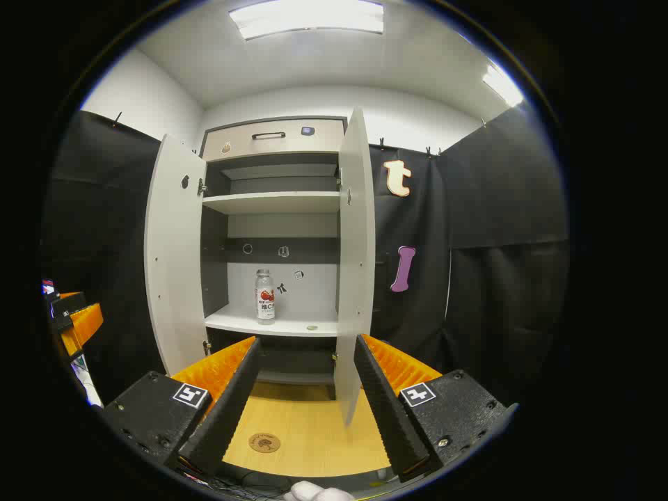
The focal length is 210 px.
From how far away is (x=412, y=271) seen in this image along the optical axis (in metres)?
1.270

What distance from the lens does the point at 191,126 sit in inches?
42.97

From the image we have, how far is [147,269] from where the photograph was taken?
35.2cm

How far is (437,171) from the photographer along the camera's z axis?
4.347 feet

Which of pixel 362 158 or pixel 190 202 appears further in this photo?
pixel 190 202

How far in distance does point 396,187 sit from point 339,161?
0.778m

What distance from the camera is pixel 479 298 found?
1.007 metres

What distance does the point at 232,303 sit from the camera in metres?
0.876

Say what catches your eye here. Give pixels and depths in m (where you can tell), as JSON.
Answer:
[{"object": "small clear bottle", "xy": [265, 297]}, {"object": "open cabinet", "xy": [275, 142], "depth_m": 0.595}, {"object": "round brown coaster", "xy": [264, 442]}]

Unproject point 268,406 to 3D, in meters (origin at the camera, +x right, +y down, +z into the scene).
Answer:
(-0.200, 0.612, 0.499)

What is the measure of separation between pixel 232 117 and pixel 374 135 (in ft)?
3.898

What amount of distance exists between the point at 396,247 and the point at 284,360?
37.33 inches

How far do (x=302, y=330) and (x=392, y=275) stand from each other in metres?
0.765

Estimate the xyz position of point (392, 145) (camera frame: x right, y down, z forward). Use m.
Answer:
(0.460, -0.884, 1.305)

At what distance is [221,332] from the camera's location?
72.3 cm

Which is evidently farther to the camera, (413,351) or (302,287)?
(413,351)

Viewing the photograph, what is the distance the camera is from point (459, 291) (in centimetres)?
119.9

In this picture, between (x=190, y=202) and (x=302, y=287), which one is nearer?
(x=190, y=202)
